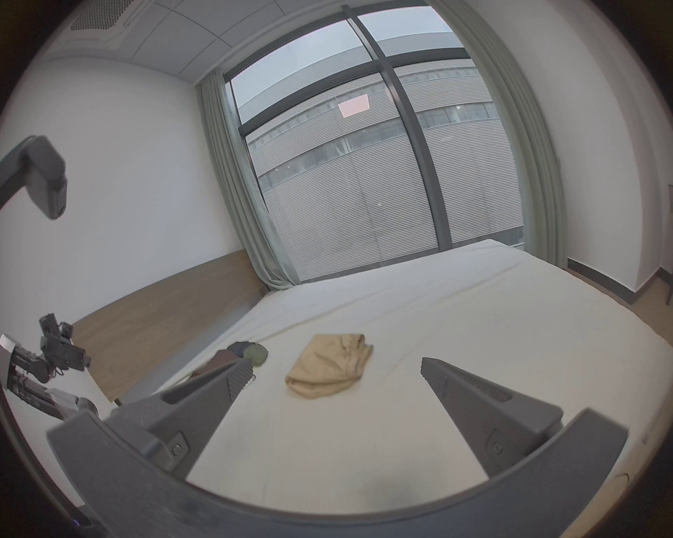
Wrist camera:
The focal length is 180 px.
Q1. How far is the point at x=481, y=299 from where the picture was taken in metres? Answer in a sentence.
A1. From the look of it, the point at x=481, y=299 is 0.58 metres from the camera.

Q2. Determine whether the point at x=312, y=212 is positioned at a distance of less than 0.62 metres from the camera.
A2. No

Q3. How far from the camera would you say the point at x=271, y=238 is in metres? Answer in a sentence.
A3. The estimated depth of the point at x=271, y=238 from the camera is 1.50 metres.

